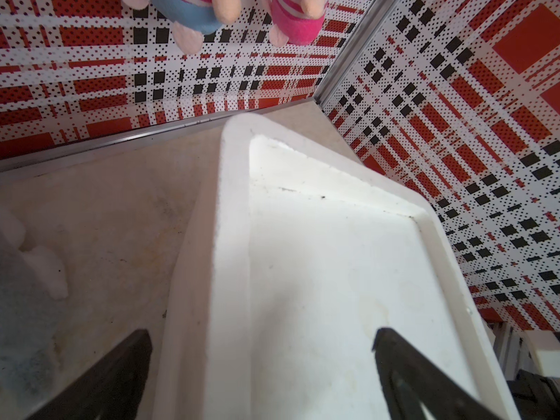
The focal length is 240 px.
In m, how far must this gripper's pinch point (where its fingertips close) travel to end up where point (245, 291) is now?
0.025

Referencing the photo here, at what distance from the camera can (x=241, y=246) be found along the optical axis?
9.2 cm

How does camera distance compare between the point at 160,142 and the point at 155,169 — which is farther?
the point at 160,142

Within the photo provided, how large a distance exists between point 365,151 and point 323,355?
0.686 m

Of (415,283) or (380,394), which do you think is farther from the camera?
(415,283)

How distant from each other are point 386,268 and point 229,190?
137 mm

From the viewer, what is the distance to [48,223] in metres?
0.280

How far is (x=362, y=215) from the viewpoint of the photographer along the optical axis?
0.625 ft

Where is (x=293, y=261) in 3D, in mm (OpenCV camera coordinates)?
(7, 28, 136)

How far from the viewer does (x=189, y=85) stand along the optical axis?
435 mm

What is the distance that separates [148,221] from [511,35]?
2.283 feet

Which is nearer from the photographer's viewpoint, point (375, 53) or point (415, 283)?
point (415, 283)

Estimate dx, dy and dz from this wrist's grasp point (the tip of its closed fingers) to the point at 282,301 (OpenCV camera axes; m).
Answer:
(0.009, -0.006, 0.026)

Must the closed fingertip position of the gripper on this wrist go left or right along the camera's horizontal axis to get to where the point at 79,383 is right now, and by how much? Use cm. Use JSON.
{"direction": "left", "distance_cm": 4.9}

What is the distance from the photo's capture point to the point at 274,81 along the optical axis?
569 mm

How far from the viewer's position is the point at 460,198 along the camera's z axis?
603 mm

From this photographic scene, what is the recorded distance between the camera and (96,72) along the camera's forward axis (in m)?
0.306

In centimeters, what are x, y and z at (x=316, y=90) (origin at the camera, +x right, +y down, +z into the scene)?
(10.5, -33.1, 70.7)

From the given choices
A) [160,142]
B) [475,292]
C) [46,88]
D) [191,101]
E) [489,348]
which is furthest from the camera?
[475,292]

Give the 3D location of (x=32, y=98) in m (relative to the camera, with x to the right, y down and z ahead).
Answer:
(-0.323, -0.136, 0.280)

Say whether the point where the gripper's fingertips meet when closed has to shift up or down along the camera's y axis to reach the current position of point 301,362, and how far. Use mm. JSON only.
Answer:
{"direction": "down", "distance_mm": 18}

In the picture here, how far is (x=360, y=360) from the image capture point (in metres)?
0.134

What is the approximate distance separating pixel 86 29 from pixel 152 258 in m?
0.277

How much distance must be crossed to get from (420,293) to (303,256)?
0.112 metres

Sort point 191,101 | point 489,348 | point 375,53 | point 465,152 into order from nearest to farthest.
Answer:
point 489,348 → point 191,101 → point 465,152 → point 375,53

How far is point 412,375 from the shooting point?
76 millimetres

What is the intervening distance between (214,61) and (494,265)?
764mm
